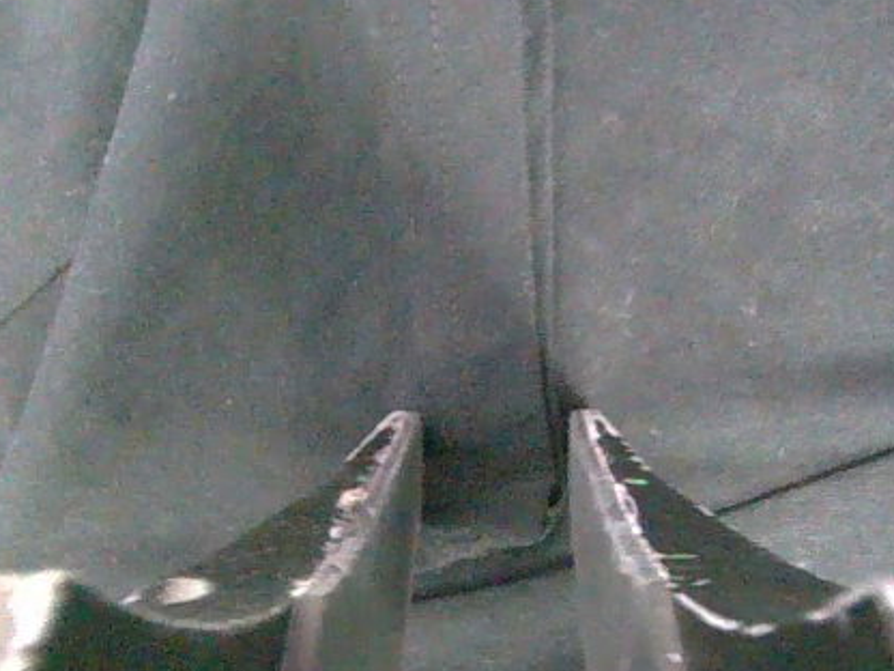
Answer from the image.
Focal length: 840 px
Relative to the gripper, how far over to the left or right is the black fabric at (243, 134)?
3.7cm to the left
Determine the axial distance between the fingertips and the black fabric at (243, 134).
2.4cm
